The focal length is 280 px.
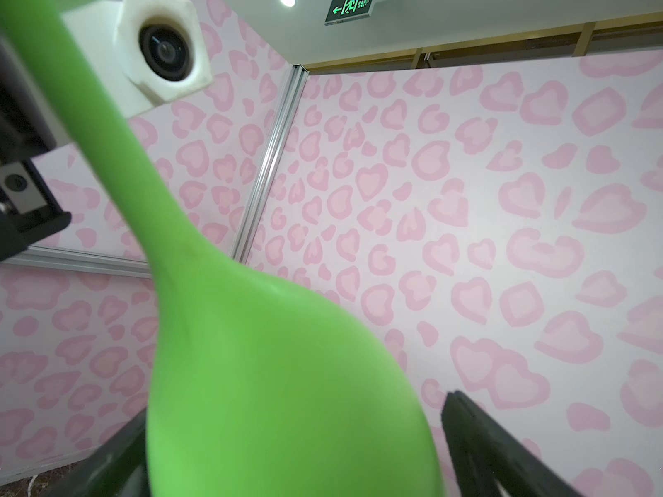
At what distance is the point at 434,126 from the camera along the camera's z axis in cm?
53.3

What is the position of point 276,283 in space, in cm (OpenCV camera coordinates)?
(-1.4, 0.8, 7.0)

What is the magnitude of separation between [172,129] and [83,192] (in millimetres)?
201

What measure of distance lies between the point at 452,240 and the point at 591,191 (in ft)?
0.57

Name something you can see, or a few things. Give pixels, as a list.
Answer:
- bowl (279, 387)

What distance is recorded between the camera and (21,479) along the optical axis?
45.7 centimetres

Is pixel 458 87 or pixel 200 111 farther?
pixel 200 111

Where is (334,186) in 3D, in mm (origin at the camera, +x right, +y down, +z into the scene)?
(4, -131, 634)

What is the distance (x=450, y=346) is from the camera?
45.3 centimetres

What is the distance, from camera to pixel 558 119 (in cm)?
43.2

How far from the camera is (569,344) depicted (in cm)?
38.1

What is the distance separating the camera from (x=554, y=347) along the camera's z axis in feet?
1.27

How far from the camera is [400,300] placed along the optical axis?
509mm

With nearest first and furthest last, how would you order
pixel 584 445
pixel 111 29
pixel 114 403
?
pixel 111 29, pixel 584 445, pixel 114 403

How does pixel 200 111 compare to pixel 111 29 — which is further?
pixel 200 111

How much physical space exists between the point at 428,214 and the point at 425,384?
26.8 cm

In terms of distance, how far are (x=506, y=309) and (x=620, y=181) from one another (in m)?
0.20

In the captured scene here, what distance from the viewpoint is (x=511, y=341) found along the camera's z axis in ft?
1.36
